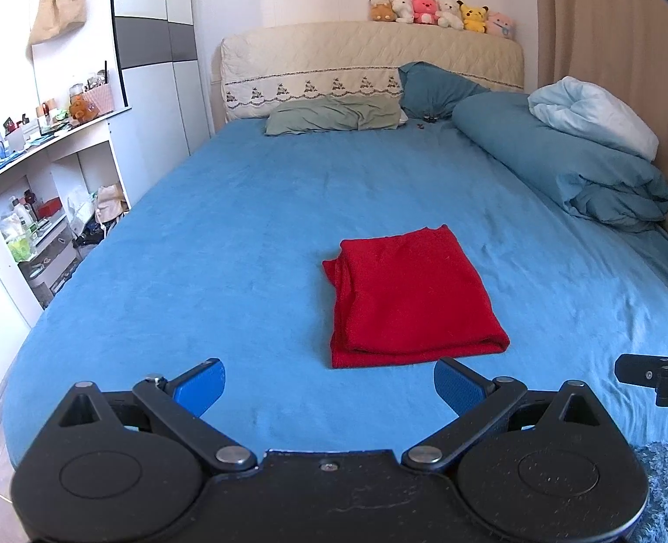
Operator: At what distance from the camera does the spot at (172, 300) appear? Give it in centimeters. Answer in a sentence.
Robot: The spot at (172, 300) sits about 47.9 cm away.
Operator: Depth of the spot at (404, 442) from the viewer? Give it in centimeters. Answer in a sentence.
Robot: I'd estimate 28.4 cm.
Operator: Can you tell how far the spot at (206, 183) is from the camera? Give it in centimeters. Answer in a sentence.
Robot: The camera is 89.2 cm from the spot at (206, 183).
Operator: which of the spot at (579, 408) and the spot at (509, 367) does the camera see from farther away
Answer in a sentence.
Robot: My answer is the spot at (509, 367).
Operator: Camera-wise, the spot at (550, 257) or the spot at (528, 212), which is closer? Answer in a sentence.
Robot: It's the spot at (550, 257).
Operator: How far apart are the spot at (509, 367) and the spot at (206, 183) in real space, point to point? Give it in centimeters. Tell me briefly.
Robot: Best guess: 90.2 cm.
